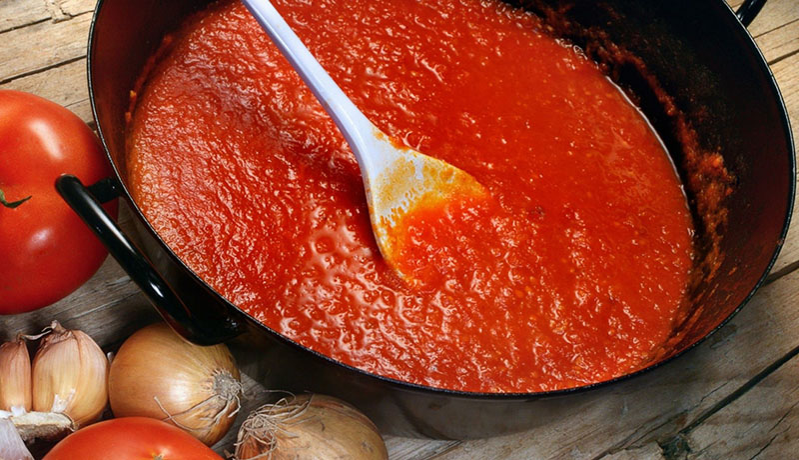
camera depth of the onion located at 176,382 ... 511 mm.
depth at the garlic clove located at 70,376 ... 510 mm.
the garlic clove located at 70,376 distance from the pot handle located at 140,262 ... 82 mm.
